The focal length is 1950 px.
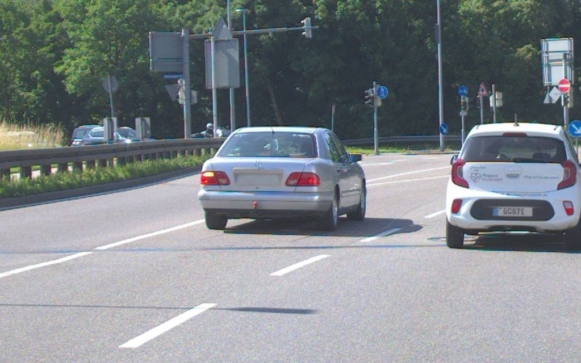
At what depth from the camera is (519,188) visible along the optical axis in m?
22.0

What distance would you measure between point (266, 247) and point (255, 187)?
2677 mm

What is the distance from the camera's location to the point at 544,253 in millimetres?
22075

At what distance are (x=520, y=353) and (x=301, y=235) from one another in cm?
1232

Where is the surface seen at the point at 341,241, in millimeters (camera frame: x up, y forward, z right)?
(-731, 23682, 623)

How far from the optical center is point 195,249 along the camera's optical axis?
72.5 feet

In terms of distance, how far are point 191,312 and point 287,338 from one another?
181 cm

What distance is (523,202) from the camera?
862 inches

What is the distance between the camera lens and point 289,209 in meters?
24.9

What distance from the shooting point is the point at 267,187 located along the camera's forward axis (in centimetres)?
2500

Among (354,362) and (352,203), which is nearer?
(354,362)

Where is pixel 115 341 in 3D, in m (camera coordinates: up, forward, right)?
(-1.06, 13.06, -1.17)

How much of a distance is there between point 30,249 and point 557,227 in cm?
591

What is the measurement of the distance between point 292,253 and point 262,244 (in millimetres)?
1732

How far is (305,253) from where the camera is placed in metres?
21.5

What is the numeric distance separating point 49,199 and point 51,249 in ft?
35.2

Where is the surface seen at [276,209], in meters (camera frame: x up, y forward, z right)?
(-0.35, 24.92, -0.18)

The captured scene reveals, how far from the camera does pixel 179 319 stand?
14.4 metres

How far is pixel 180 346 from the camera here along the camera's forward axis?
12.8 meters
